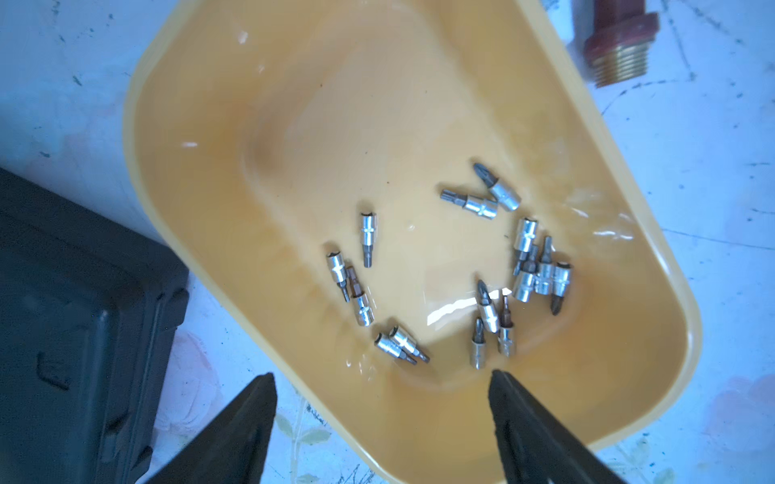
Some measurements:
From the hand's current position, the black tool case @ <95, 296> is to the left.
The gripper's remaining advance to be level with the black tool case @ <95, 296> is 0.049 m.
